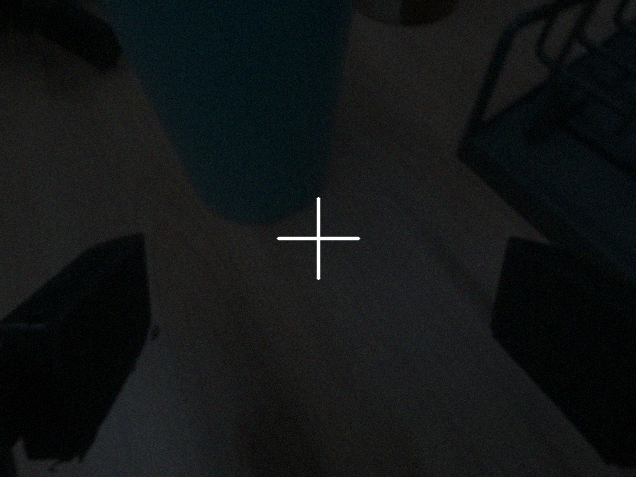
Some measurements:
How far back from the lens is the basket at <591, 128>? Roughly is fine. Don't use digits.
Seven inches.
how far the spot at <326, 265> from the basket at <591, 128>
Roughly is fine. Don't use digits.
Four inches.
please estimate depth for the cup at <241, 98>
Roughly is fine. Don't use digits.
Five inches.
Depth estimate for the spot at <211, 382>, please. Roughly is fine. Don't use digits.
Six inches.
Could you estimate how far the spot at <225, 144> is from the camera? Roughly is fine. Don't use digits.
Five inches.
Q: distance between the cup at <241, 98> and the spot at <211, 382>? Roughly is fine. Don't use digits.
Four inches.
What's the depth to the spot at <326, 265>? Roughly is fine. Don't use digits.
Seven inches.
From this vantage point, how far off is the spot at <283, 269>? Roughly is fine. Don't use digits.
Seven inches.
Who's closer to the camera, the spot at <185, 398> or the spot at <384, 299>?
The spot at <185, 398>.
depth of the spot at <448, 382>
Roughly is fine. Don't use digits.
Six inches.
